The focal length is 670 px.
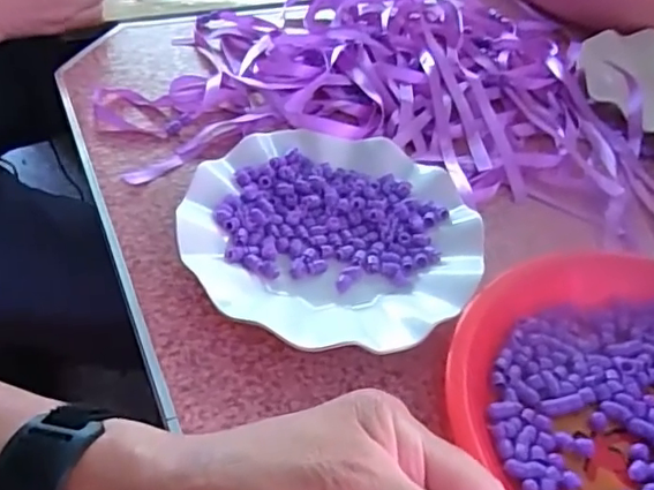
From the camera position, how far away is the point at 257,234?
40.8cm

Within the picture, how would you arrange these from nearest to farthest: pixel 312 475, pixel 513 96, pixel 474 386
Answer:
1. pixel 312 475
2. pixel 474 386
3. pixel 513 96

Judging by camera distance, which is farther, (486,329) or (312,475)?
(486,329)

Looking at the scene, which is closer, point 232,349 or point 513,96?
point 232,349

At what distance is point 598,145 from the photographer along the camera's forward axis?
54.2 centimetres

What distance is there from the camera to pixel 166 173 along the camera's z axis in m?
0.455

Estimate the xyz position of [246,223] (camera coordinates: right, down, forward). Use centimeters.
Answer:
(-5.0, -1.4, 41.0)

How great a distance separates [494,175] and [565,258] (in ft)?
0.318

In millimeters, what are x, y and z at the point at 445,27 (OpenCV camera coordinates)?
(111, -204, 628)

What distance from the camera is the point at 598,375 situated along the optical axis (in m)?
0.369

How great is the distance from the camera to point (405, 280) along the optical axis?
0.403m

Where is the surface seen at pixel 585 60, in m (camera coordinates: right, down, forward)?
(0.234, -0.167, 0.612)

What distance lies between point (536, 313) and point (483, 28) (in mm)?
358

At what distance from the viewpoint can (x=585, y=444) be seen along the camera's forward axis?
0.338 meters

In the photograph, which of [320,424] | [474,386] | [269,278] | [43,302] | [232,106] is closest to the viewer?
[320,424]

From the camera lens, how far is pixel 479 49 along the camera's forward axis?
0.614 m

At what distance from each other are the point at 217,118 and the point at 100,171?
10.3cm

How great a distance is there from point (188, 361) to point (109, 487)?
135mm

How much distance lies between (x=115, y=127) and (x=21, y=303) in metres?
0.251

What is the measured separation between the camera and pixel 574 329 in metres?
0.393

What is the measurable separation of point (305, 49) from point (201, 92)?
0.104m

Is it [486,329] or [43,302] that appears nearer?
[486,329]

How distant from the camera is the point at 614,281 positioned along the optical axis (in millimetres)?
416
